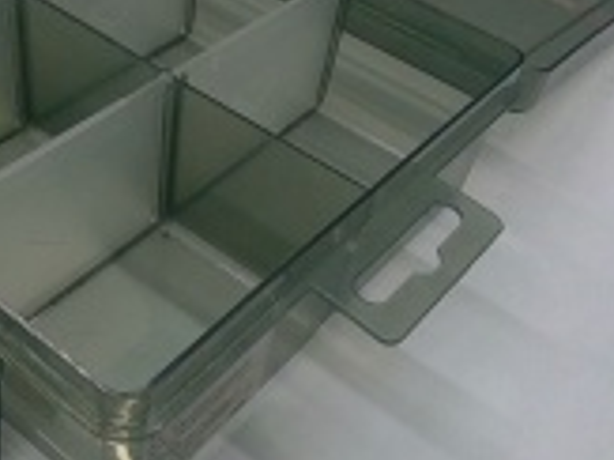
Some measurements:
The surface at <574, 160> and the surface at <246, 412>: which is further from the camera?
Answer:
The surface at <574, 160>
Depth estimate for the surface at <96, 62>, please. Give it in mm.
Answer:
About 177 millimetres
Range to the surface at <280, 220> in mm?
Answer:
About 167 millimetres
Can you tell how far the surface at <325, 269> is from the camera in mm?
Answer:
About 144 millimetres
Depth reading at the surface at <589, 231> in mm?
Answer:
About 219 millimetres
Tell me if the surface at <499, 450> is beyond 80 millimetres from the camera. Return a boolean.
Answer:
True
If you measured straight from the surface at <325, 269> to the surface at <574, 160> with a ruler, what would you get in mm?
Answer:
About 121 millimetres
